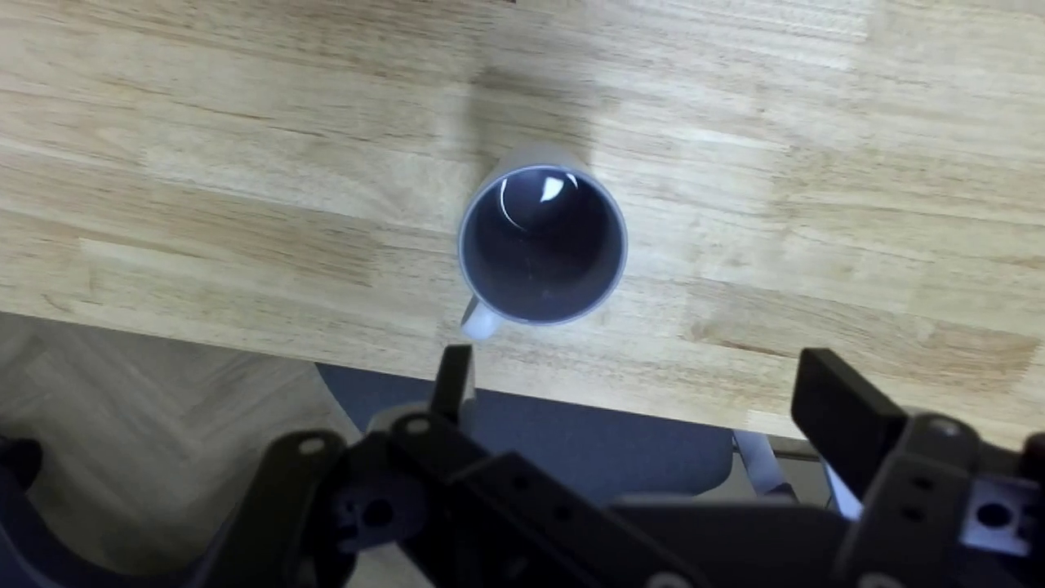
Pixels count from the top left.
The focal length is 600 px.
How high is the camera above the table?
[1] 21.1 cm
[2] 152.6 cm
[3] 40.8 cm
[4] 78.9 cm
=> [3] 40.8 cm
